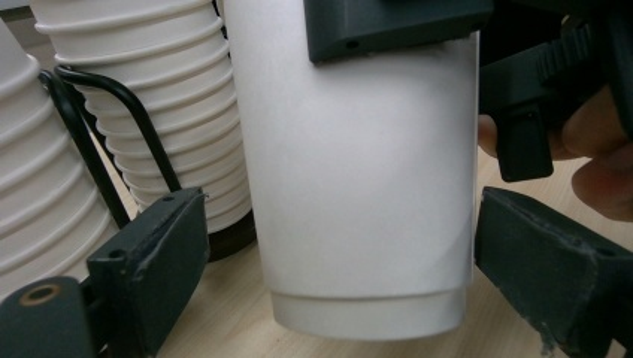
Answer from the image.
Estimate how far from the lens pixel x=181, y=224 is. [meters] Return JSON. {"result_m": 0.079}
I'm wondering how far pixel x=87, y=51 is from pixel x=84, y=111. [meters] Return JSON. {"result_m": 0.049}
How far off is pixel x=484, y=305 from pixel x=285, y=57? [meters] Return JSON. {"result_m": 0.178}
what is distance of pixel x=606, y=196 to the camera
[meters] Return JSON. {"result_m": 0.111}
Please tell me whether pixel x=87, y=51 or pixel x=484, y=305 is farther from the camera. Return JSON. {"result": "pixel x=484, y=305"}
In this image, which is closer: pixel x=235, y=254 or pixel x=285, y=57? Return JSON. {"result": "pixel x=285, y=57"}
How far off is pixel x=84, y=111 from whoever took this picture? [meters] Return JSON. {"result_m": 0.181}
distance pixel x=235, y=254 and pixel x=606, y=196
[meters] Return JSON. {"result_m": 0.198}
